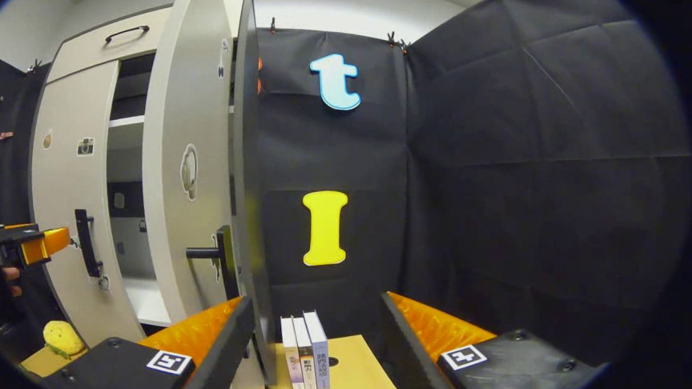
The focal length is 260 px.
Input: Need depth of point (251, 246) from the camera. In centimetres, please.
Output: 41 cm.
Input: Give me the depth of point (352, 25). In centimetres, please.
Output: 106 cm.
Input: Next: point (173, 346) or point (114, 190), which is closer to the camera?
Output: Point (173, 346).
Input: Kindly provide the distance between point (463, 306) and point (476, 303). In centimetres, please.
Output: 7 cm.
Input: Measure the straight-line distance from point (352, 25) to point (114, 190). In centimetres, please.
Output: 135 cm.
